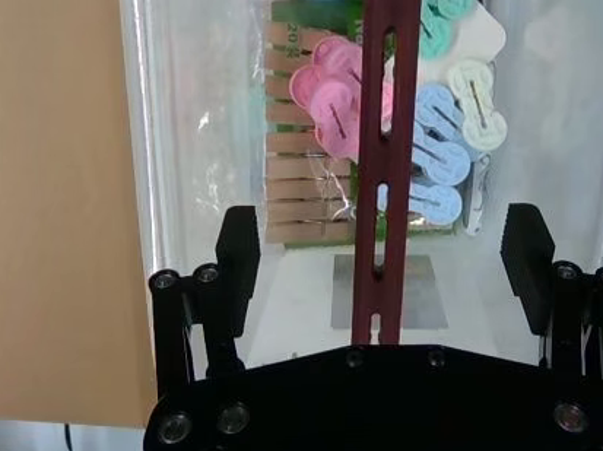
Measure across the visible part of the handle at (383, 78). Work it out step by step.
True size ≈ 1.8 cm
Edges: (361, 77), (417, 80)
Size in pixels = √((417 - 361)² + (80 - 77)²) = 56 px
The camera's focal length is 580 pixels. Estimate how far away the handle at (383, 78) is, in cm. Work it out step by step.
Distance from the camera = focal length × true size / size in pixels = 580 × 1.8 / 56 = 18.6 cm
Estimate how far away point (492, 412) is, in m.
0.110
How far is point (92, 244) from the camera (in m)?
0.448
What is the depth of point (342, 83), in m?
0.306
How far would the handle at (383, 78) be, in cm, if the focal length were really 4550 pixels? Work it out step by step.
Distance from the camera = focal length × true size / size in pixels = 4550 × 1.8 / 56 = 146.2 cm
